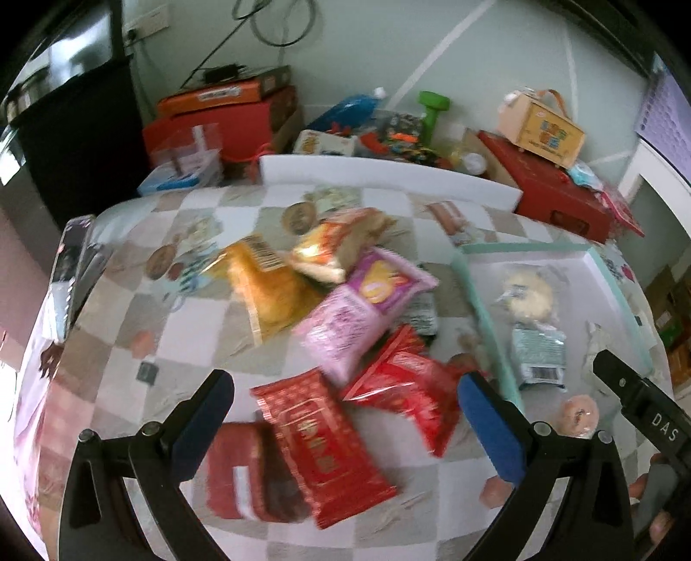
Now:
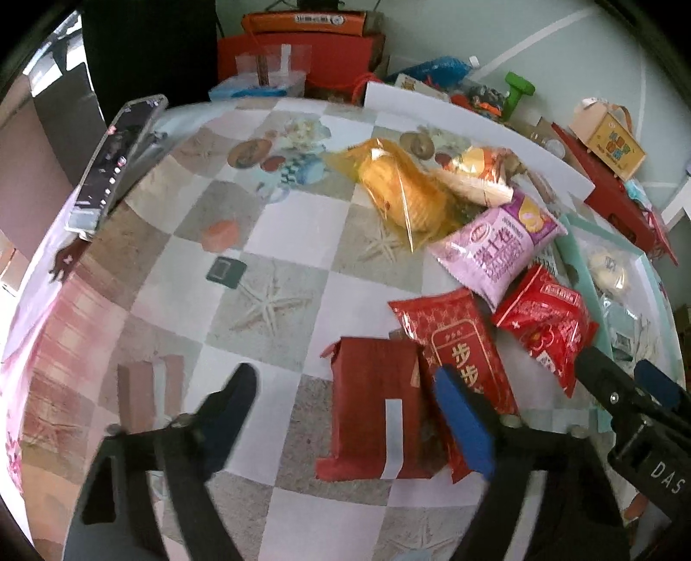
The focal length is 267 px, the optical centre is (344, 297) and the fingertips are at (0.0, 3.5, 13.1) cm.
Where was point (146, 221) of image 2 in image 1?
[94, 336]
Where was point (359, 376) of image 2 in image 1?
[216, 451]
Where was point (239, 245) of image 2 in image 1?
[153, 351]
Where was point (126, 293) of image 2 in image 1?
[91, 391]
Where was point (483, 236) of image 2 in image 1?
[322, 320]
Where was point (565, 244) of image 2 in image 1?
[463, 281]
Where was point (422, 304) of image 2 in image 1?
[275, 388]
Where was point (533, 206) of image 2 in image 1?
[382, 272]
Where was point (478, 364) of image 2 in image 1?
[326, 435]
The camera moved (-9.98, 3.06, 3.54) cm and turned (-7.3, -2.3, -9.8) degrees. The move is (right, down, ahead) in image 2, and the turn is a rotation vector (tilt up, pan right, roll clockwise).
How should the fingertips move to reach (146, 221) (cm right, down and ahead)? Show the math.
Same point in image 1: (94, 336)
Lens distortion: too large to triangulate
Depth ≈ 15.5 cm
Right of the camera ≈ -15.0 cm
Down from the camera ≈ -5.8 cm
Offset = (right, down, depth) - fingertips = (-15.0, -5.8, 15.5) - (0.0, 3.5, 13.1) = (-15.0, -9.3, 2.4) cm
Between the fingers? no
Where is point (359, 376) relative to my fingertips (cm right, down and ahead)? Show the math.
Same point in image 1: (216, 451)
Lens distortion: too large to triangulate
Depth ≈ 11.9 cm
Right of the camera ≈ 0.7 cm
Down from the camera ≈ 3.7 cm
Offset = (right, down, depth) - fingertips = (0.7, 3.7, 11.9) - (0.0, 3.5, 13.1) = (0.7, 0.2, -1.2) cm
Between the fingers? yes
